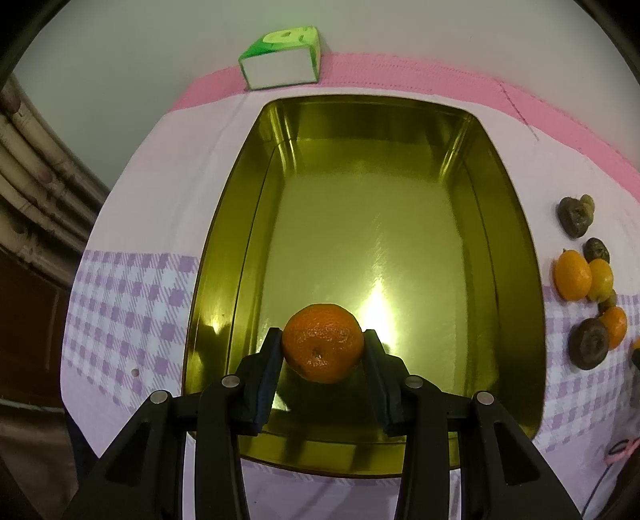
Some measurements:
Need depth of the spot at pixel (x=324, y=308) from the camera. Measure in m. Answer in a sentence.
The camera sees the spot at pixel (x=324, y=308) at a depth of 0.108 metres.
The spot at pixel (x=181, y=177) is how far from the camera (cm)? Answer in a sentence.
The spot at pixel (x=181, y=177) appears at a camera distance of 20.7 centimetres.
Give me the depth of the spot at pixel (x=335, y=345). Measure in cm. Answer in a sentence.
The range from the camera to the spot at pixel (x=335, y=345) is 10.0 centimetres.
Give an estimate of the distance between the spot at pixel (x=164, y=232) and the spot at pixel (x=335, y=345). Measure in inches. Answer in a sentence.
The vector from the spot at pixel (x=164, y=232) to the spot at pixel (x=335, y=345) has a length of 7.0 inches.
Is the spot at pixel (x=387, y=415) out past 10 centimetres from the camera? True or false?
False
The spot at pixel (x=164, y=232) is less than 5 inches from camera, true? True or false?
False
